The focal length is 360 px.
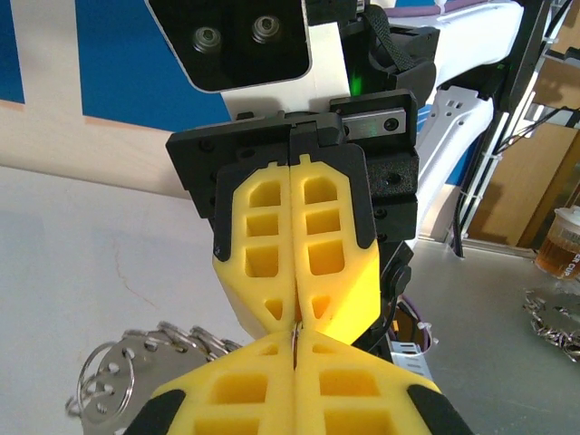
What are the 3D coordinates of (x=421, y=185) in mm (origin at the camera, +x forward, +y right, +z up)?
(400, 148, 36)

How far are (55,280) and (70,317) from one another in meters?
0.077

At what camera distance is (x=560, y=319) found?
534 millimetres

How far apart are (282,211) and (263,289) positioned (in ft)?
0.087

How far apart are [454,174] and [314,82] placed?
0.657 metres

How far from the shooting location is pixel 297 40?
10.9 cm

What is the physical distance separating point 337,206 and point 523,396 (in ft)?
1.524

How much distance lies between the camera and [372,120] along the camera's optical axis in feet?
0.464

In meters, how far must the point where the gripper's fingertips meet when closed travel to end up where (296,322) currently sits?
0.008

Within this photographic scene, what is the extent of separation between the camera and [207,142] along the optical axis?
141 mm

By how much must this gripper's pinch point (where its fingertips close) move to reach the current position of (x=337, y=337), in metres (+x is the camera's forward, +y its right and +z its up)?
(0.005, 0.011, 0.001)

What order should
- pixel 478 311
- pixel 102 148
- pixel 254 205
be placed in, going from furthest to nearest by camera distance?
pixel 102 148 → pixel 478 311 → pixel 254 205

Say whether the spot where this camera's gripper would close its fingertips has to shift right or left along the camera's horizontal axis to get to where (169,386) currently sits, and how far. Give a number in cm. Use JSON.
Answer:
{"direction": "left", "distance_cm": 2.4}

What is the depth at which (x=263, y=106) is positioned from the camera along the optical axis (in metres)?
0.152

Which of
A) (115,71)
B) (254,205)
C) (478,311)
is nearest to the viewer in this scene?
(254,205)

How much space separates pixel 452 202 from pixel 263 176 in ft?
2.312

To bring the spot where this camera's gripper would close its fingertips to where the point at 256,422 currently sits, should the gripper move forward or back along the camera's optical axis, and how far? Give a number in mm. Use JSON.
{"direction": "back", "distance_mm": 34}

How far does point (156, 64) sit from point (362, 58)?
0.553 meters

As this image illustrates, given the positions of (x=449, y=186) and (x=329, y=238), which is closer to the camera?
(x=329, y=238)

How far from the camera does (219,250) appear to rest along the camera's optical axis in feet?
0.367

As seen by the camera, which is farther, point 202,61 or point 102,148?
point 102,148

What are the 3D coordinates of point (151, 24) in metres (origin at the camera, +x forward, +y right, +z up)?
(0.626, -0.246, 0.342)

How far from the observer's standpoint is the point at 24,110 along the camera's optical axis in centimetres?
69.5

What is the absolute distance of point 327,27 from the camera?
12.2cm

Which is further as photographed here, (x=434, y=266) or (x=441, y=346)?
(x=434, y=266)

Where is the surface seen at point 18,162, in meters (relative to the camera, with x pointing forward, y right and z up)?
(0.741, -0.572, 0.114)

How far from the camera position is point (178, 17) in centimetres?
10.1
